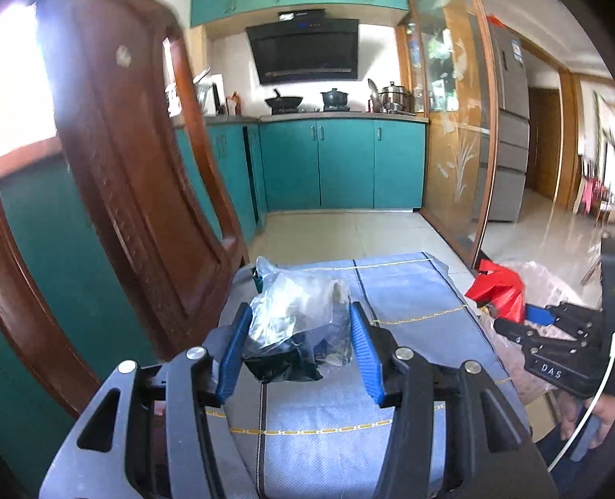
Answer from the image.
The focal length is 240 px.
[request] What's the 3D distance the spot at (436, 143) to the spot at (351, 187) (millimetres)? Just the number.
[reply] 752
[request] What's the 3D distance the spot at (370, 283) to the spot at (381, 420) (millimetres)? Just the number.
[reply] 257
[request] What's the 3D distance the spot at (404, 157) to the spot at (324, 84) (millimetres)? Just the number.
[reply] 989
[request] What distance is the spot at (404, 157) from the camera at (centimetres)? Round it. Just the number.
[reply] 164
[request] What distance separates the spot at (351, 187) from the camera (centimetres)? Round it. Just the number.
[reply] 178
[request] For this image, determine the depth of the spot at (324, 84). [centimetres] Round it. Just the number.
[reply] 179
